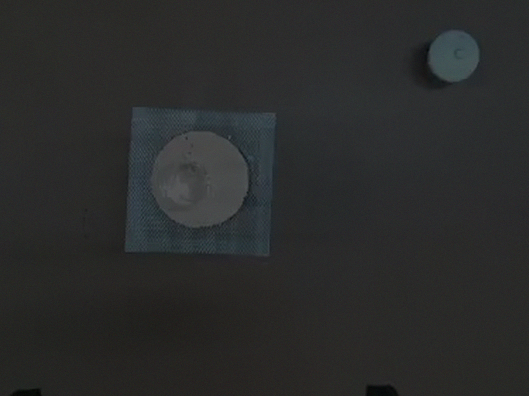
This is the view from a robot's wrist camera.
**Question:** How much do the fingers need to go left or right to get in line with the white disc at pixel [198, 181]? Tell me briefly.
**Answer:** It's 0.028 meters to the left.

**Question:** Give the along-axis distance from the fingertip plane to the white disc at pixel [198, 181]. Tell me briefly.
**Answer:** Still 0.316 meters.

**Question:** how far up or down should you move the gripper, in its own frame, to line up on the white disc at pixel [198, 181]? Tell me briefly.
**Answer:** 0.034 meters up.

